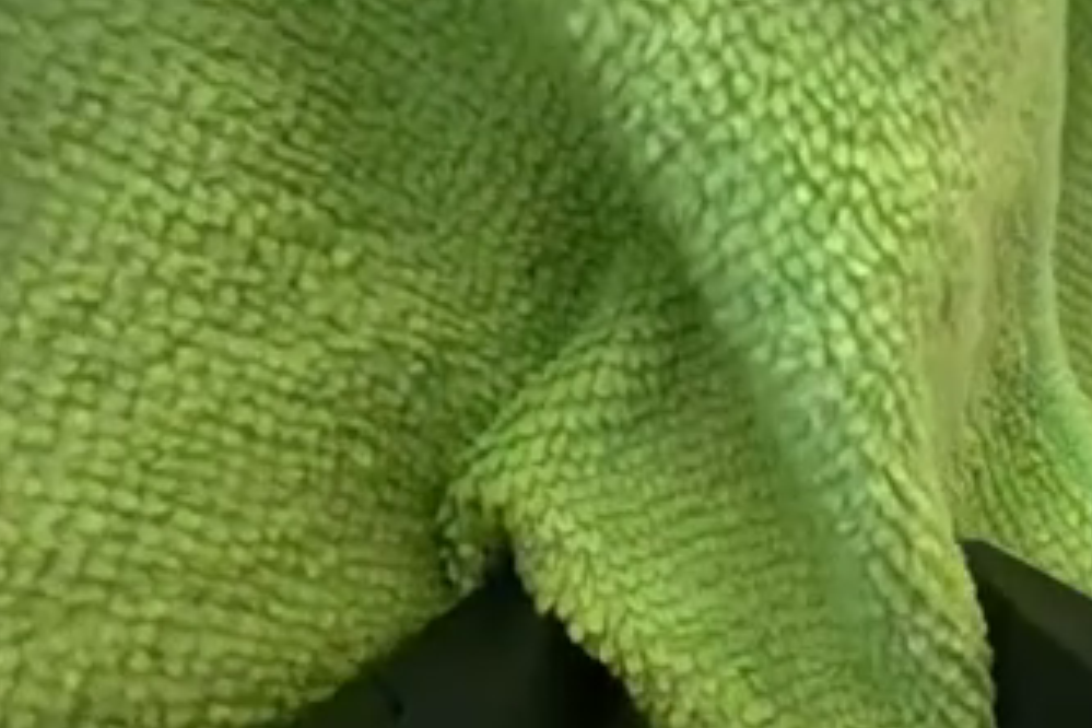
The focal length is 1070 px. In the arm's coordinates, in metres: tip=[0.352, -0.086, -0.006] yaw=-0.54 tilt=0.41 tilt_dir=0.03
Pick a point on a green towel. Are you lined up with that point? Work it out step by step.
Green towel: pixel (726, 516)
Where the gripper would land: (781, 594)
Gap right in the picture ≈ -0.012 m
Gap up in the picture ≈ 0.013 m
Picture right, in the arm's axes = (cos(yaw), sin(yaw)) = (cos(-0.54), sin(-0.54)) = (0.858, -0.514)
Picture up, in the arm's axes = (-sin(yaw), cos(yaw)) = (0.514, 0.858)
Move = gap right × picture right + gap up × picture up = -0.012 × (0.858, -0.514) + 0.013 × (0.514, 0.858) = (-0.004, 0.017) m
New position = tip + move = (0.352, -0.086) + (-0.004, 0.017) = (0.348, -0.069) m
Length of the move = √((-0.004)² + 0.017²) = 0.017 m
Lined up (within 0.02 m)? 0.017 < 0.02, so yes
